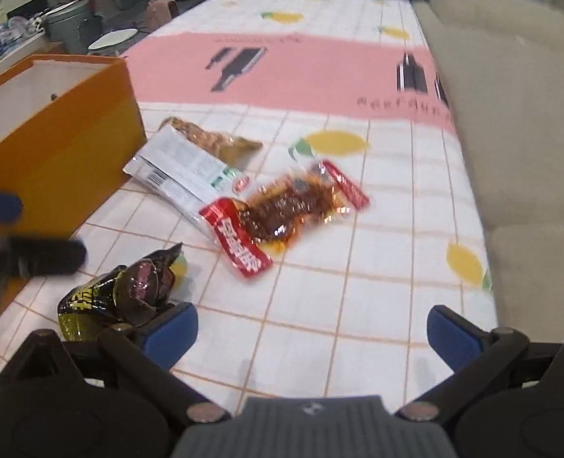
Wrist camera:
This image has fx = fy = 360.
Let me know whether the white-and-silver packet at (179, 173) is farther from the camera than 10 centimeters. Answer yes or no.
Yes
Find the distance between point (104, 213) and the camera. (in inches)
Approximately 12.2 inches.
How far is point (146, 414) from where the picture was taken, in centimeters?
Roughly 5.5 centimeters.
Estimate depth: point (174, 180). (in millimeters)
It's about 304 millimeters away.
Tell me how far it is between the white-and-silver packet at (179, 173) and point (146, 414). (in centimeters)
Estimated: 27.1 centimeters.
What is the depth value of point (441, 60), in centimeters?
That's 54.4 centimeters.
